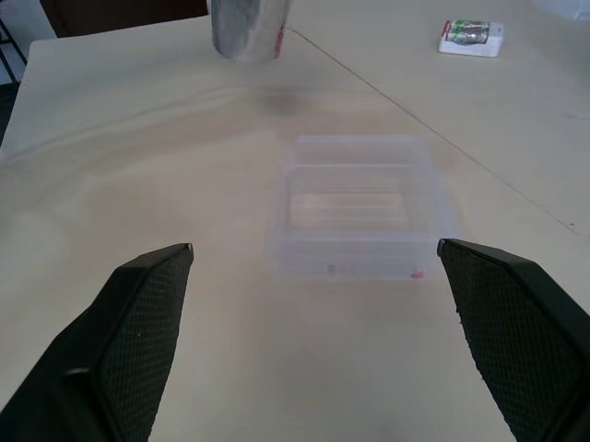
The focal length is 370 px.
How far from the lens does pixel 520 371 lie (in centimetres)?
6.8

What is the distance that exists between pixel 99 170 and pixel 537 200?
36.1 cm

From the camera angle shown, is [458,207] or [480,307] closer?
[480,307]

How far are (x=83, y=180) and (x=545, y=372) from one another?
341 millimetres

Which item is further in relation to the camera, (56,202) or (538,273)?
(56,202)

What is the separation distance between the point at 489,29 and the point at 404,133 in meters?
0.255

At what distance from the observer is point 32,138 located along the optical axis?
1.196ft

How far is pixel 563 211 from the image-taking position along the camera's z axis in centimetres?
26.5

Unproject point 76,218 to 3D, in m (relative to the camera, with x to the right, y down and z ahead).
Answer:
(-0.165, -0.001, 0.278)

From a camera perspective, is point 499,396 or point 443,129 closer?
point 499,396

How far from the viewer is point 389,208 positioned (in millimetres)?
274

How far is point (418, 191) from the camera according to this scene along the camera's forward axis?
286 mm

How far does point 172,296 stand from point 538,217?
27.2 cm

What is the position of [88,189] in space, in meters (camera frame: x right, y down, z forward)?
(-0.169, -0.025, 0.304)

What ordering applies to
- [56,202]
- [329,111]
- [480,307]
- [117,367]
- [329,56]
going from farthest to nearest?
[329,56] > [329,111] > [56,202] > [480,307] > [117,367]

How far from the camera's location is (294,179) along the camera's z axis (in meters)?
0.301

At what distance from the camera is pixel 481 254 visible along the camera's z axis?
0.083m

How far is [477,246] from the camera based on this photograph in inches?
3.57

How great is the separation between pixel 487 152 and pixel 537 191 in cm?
5.8

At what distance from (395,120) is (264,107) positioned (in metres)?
0.138

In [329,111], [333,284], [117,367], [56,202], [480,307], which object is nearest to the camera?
[117,367]

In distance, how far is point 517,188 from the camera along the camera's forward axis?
28.5cm

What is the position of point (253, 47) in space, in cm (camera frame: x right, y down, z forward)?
(-2.9, -12.9, 27.2)
